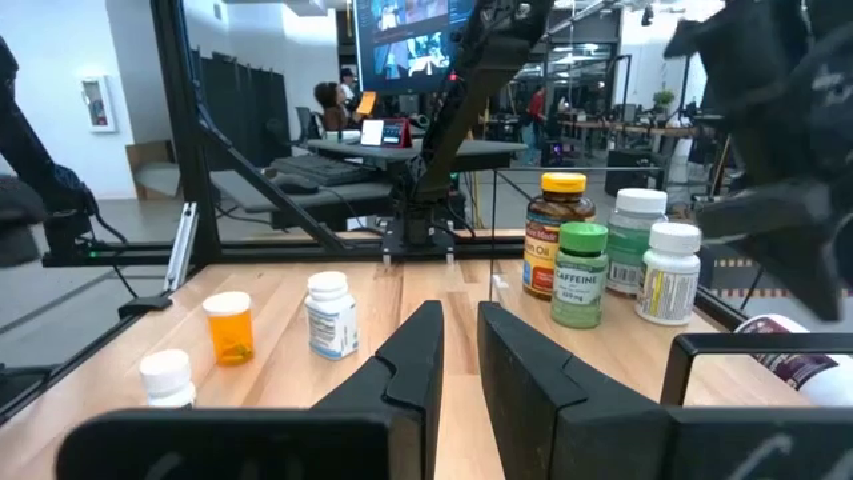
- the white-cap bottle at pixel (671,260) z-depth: 0.408 meters
